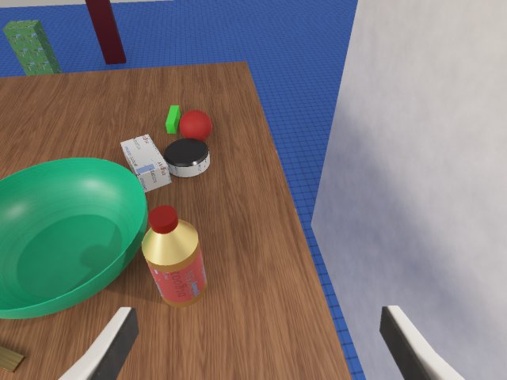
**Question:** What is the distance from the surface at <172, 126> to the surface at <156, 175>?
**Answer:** Roughly 16.7 centimetres

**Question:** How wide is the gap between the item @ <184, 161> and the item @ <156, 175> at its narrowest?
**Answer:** Roughly 0.5 centimetres

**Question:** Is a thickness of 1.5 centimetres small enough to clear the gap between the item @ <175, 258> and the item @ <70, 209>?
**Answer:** Yes

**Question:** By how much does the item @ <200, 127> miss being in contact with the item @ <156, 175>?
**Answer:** Roughly 6.3 centimetres

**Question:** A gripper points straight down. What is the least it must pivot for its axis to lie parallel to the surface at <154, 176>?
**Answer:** Roughly 0 degrees

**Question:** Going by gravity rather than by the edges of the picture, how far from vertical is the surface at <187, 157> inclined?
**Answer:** Roughly 90 degrees

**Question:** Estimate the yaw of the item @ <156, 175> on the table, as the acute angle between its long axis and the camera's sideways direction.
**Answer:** Roughly 59 degrees

